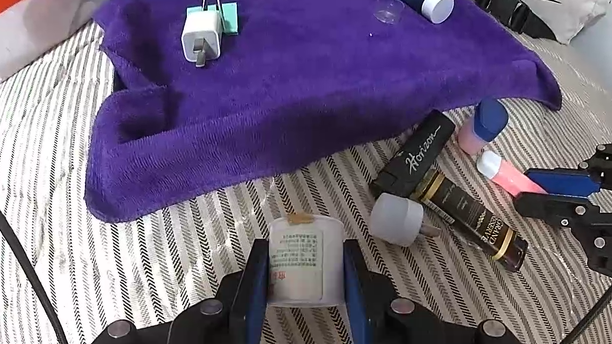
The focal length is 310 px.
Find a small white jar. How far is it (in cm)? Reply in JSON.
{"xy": [305, 258], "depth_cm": 9.6}
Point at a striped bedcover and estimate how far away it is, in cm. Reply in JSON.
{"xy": [60, 248], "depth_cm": 12.9}
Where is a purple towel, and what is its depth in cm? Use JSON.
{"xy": [310, 84], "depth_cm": 19.8}
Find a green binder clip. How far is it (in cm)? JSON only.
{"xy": [226, 16], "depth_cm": 21.5}
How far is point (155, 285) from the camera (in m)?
0.127
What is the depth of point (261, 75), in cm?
19.9
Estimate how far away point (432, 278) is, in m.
0.140
